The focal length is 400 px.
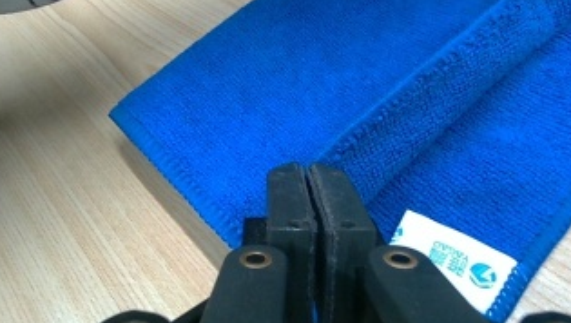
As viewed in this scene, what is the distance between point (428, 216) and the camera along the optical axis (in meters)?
0.133

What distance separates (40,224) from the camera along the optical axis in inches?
6.59

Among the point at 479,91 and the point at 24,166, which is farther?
the point at 24,166

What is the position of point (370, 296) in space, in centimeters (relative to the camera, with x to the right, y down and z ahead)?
(1.4, 2.3, 6.6)

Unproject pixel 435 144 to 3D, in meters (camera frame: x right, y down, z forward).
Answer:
(0.057, -0.006, 0.151)

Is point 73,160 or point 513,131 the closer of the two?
point 513,131

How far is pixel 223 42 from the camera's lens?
0.196m

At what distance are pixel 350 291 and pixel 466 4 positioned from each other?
0.161m

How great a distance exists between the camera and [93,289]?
148 mm

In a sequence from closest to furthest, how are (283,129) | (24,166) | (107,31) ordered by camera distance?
(283,129)
(24,166)
(107,31)

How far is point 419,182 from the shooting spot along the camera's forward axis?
14.0 cm

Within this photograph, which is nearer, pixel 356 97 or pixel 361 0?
pixel 356 97

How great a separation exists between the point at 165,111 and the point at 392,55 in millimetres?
104

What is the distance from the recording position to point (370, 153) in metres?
0.130

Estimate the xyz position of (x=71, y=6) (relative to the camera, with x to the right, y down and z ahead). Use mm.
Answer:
(-135, -98, 245)

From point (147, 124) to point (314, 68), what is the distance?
79 mm

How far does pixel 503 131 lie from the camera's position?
0.480 feet

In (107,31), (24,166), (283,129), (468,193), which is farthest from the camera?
(107,31)

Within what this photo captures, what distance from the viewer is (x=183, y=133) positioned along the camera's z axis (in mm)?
168

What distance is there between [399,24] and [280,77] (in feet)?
0.199

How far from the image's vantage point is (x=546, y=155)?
0.145 meters

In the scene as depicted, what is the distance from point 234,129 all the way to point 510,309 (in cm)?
11.7

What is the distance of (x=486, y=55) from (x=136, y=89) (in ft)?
0.492
